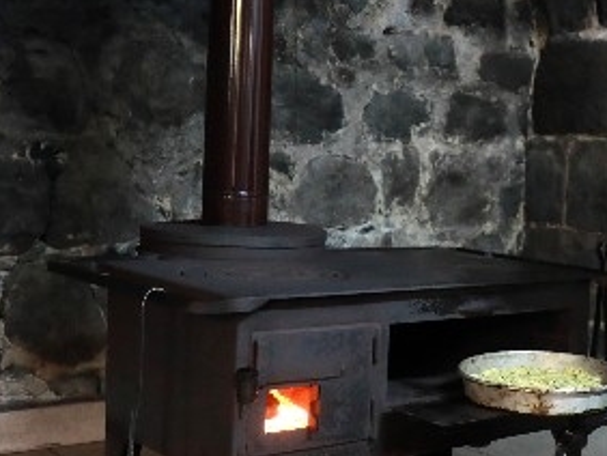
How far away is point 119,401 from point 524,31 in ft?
8.09

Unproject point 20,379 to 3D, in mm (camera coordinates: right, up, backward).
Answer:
(-785, -423, -3310)

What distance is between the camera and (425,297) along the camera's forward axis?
2.10 m

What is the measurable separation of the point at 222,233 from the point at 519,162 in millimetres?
2063

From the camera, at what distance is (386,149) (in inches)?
154

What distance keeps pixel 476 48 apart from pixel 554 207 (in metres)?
0.66

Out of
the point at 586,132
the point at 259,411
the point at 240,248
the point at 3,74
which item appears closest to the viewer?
the point at 259,411

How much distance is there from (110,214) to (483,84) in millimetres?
1493

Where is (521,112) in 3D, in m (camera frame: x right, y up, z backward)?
(0.83, 0.44, -4.24)

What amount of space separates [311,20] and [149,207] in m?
0.81

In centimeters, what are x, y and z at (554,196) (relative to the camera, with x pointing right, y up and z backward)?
(93, 12, -415)

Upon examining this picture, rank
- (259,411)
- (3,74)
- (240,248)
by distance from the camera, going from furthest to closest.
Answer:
(3,74) > (240,248) > (259,411)

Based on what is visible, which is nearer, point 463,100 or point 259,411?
point 259,411

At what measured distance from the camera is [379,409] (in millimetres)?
2111

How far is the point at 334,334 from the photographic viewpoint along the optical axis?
203 centimetres

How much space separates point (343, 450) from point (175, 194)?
1.56 metres

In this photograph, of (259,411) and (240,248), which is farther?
(240,248)

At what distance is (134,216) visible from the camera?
3.42m

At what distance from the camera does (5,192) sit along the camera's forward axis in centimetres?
322

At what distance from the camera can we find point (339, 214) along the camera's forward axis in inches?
150

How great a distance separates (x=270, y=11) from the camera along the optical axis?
2.64 m

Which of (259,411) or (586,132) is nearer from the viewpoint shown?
(259,411)

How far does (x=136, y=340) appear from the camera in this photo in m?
2.22
